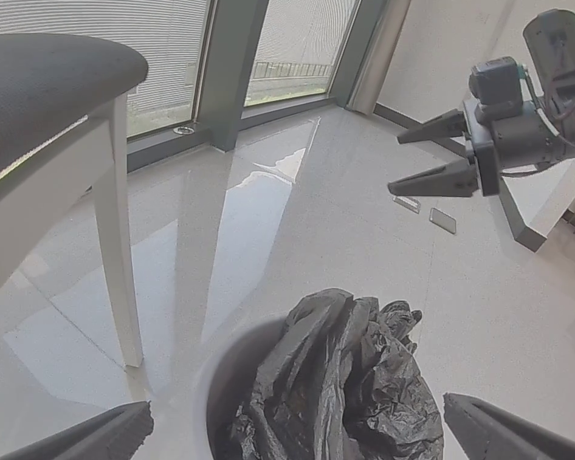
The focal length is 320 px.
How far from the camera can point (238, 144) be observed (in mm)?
1200

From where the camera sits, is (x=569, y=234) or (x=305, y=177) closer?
(x=305, y=177)

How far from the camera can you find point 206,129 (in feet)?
3.52

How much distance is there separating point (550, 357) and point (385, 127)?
181.3 centimetres

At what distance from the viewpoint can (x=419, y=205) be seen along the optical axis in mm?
1236

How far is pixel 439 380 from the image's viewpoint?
587 millimetres

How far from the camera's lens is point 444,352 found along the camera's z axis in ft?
2.14

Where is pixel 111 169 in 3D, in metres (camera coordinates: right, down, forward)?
(-0.157, -0.055, 0.256)

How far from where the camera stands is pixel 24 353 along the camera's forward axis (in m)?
0.39

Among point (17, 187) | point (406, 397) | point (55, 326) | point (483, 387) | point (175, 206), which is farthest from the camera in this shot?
point (175, 206)

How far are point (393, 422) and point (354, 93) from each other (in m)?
2.29

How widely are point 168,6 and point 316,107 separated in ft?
4.49

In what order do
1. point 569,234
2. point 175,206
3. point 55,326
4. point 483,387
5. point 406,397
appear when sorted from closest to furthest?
point 406,397
point 55,326
point 483,387
point 175,206
point 569,234

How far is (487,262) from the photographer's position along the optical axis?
104.5 cm

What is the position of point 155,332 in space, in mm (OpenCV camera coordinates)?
(-229, 176, 504)

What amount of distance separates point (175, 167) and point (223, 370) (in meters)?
0.81

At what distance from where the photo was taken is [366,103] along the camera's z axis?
218.2cm

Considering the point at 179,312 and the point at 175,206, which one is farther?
the point at 175,206

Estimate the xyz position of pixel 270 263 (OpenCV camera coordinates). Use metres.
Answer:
(-0.040, 0.078, 0.724)

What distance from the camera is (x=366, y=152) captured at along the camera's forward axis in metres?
1.58

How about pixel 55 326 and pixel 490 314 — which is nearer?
pixel 55 326

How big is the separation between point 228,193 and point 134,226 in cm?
29.9

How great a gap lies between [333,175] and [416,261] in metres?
0.48
